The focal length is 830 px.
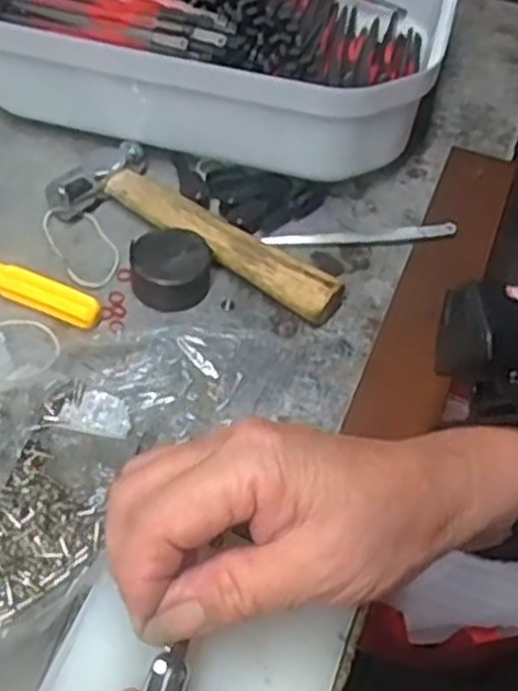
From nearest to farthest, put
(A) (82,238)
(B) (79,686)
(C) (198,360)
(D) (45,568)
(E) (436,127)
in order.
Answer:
(B) (79,686)
(D) (45,568)
(C) (198,360)
(A) (82,238)
(E) (436,127)

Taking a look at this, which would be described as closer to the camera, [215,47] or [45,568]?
[45,568]

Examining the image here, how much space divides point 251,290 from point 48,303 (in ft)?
0.326

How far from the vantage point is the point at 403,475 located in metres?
0.255

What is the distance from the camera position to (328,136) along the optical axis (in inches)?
16.95

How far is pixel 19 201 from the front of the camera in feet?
1.431

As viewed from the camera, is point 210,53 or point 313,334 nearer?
point 313,334

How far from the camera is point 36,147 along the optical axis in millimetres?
466

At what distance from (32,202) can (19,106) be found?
0.070 meters

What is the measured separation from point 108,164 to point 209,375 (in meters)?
0.152

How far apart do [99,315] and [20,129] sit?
0.509ft

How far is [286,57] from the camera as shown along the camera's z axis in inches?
19.57

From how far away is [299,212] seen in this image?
1.495 feet

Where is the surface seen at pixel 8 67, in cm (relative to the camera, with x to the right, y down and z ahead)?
(-13.5, -14.9, 44.8)

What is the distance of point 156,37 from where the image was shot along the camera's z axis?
0.449 metres

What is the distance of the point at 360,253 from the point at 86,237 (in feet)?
0.470

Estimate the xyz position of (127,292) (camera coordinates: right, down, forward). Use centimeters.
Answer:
(-6.5, -2.6, 40.7)

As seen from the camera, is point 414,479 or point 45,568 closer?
point 414,479

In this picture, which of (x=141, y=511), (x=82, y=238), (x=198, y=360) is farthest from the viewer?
(x=82, y=238)

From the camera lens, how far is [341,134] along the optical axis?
0.429m

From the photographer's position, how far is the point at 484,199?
1.548 ft

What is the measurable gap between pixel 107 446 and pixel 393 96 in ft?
0.727

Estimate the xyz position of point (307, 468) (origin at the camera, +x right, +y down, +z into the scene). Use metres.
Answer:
(0.014, 0.036, 0.243)
